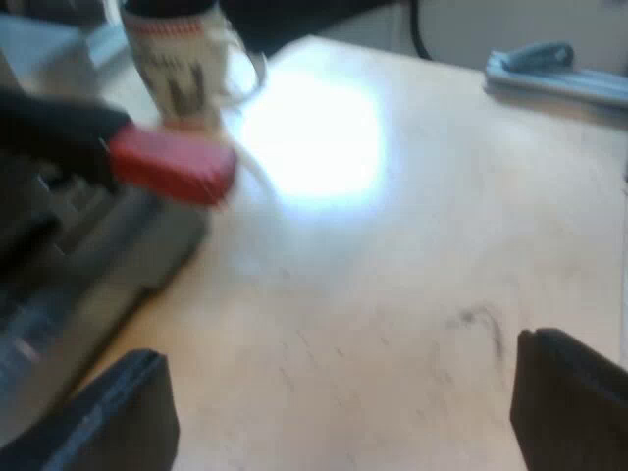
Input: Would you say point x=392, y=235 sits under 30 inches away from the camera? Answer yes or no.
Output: Yes.
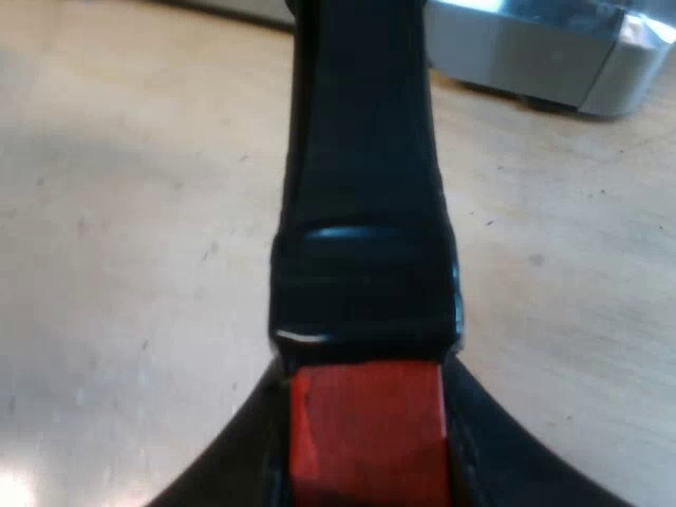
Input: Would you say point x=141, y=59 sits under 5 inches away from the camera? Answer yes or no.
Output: No.
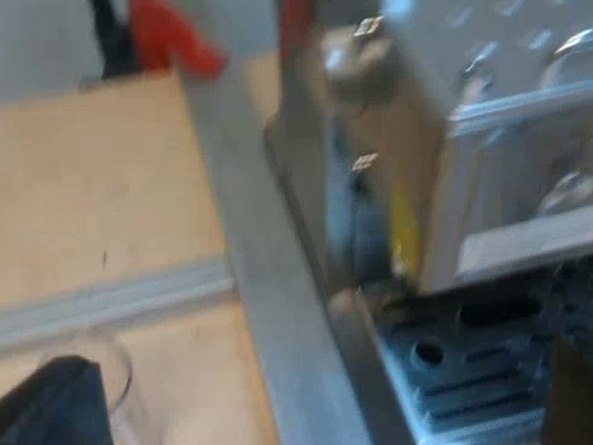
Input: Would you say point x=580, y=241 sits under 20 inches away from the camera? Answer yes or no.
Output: Yes.
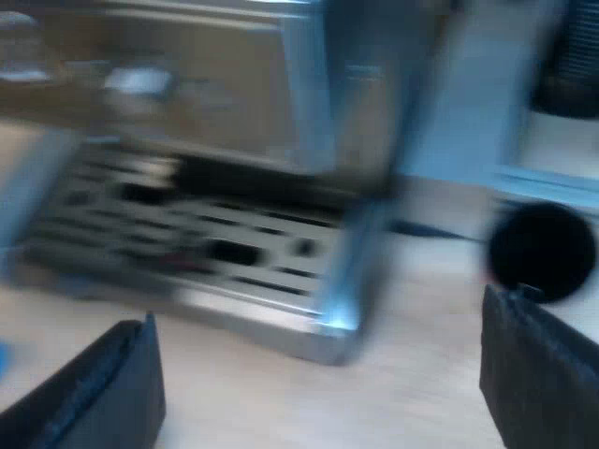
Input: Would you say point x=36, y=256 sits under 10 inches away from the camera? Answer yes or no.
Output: No.
